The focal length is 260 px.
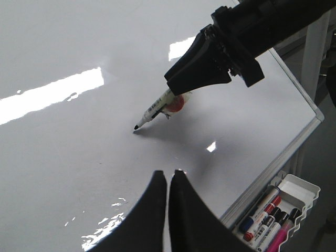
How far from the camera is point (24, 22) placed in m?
0.336

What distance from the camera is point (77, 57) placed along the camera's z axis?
1.159 ft

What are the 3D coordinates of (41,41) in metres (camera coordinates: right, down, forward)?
(-0.163, -0.096, 0.337)

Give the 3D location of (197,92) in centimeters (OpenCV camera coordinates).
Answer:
(5.0, -3.9, 44.4)

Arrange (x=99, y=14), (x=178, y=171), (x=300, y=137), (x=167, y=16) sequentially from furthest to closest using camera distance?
(x=300, y=137), (x=167, y=16), (x=99, y=14), (x=178, y=171)

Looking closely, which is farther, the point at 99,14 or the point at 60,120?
the point at 99,14

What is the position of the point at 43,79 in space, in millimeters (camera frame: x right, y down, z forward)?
(-152, -45, 318)

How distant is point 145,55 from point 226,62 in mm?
166

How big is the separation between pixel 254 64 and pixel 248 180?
221 millimetres

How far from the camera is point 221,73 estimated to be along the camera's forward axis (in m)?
0.300

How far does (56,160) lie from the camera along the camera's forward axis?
0.289 meters

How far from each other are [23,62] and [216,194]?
1.015 ft

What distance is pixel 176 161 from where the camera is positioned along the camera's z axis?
367mm

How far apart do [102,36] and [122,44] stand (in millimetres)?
32

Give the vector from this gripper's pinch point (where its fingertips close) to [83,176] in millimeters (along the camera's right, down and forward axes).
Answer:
(-96, 36, 180)

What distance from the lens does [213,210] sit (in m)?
0.364

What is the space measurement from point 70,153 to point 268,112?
0.387m

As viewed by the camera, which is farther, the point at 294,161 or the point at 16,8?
the point at 294,161

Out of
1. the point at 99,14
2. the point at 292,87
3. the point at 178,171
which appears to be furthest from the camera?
the point at 292,87

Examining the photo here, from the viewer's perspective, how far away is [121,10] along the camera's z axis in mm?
431

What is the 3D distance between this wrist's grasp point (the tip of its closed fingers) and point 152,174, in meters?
0.228

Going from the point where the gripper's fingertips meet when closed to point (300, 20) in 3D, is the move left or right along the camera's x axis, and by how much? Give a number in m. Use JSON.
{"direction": "right", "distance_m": 0.140}

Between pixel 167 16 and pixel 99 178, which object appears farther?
pixel 167 16

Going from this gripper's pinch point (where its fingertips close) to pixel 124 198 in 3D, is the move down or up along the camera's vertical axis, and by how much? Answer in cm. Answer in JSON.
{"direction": "down", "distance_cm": 6.5}

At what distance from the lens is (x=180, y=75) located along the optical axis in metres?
0.304

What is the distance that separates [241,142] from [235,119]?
44 mm

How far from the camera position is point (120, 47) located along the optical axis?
39.8cm
